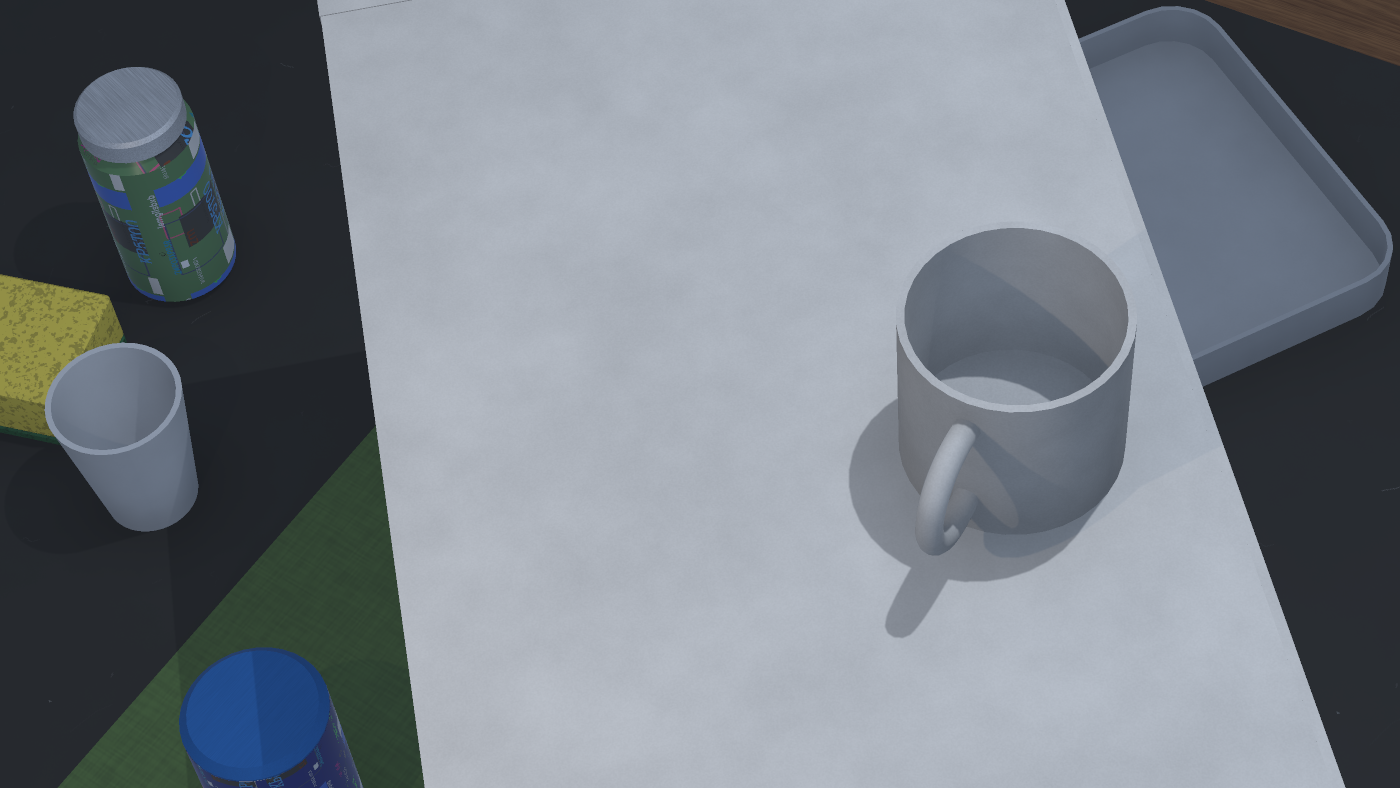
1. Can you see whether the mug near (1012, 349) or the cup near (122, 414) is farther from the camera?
cup
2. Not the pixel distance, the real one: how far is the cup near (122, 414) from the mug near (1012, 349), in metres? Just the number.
0.55
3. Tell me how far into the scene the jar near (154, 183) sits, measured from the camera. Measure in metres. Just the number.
1.41
